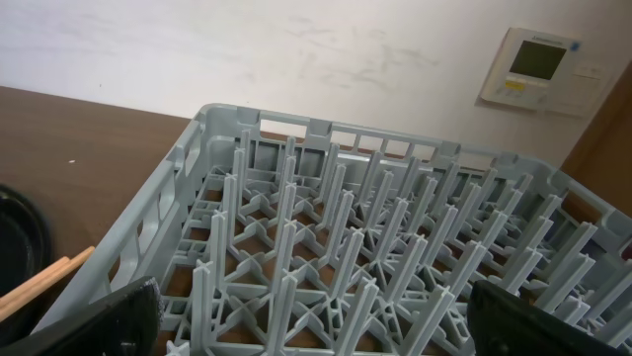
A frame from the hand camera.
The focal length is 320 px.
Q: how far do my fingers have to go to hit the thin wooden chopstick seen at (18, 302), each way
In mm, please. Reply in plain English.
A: You'd move 207 mm left, 101 mm down and 93 mm forward.
